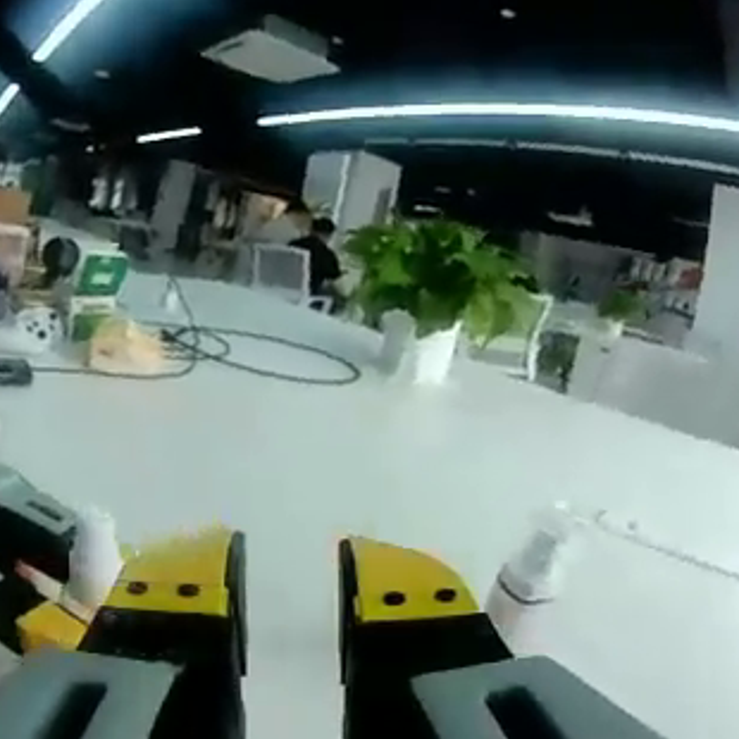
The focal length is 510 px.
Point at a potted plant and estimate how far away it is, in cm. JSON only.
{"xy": [435, 270], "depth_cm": 86.7}
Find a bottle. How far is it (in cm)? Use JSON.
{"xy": [530, 580], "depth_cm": 19.7}
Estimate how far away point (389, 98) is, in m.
4.300
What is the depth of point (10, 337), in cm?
61.6
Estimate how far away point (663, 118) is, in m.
2.943
